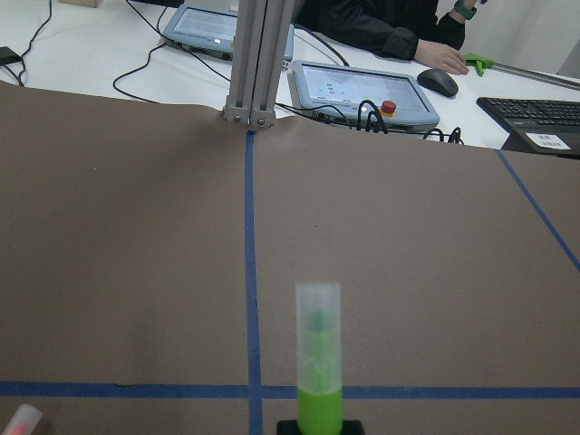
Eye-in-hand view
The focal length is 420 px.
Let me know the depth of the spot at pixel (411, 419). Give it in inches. 12.9in
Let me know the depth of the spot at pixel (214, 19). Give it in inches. 41.2in
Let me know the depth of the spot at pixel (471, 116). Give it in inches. 39.0in
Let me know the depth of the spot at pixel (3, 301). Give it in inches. 13.1in
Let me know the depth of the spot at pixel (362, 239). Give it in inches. 18.2in
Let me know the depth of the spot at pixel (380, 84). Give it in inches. 37.4in
